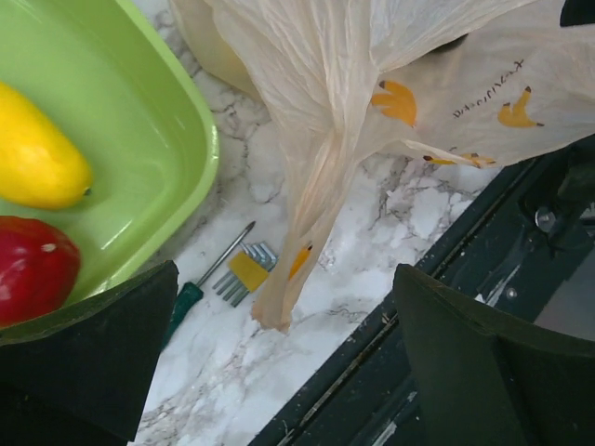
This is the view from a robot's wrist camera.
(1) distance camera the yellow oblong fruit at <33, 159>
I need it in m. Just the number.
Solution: 0.232
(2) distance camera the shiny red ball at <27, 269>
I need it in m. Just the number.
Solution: 0.213
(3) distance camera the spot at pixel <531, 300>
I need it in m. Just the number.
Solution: 0.410
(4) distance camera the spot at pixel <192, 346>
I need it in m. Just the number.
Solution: 0.306
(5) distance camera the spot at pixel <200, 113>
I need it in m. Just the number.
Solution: 0.241
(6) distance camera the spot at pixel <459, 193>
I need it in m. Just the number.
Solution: 0.395
